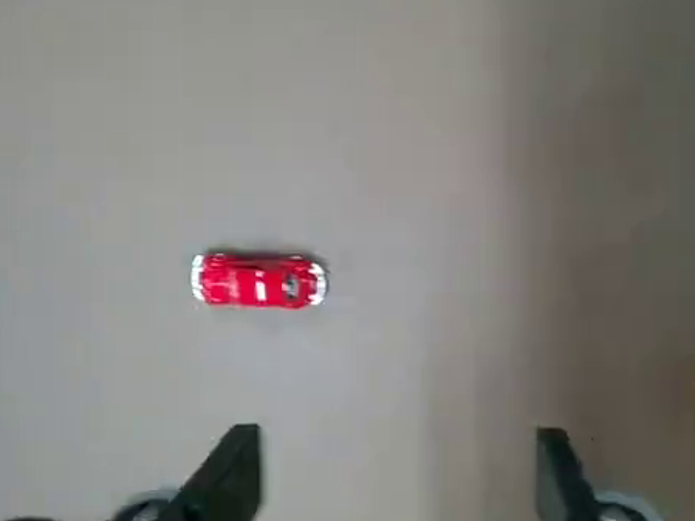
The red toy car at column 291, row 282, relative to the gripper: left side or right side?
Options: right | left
left
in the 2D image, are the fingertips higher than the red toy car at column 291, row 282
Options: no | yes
no
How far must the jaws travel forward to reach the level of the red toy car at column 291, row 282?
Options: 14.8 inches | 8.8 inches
14.8 inches
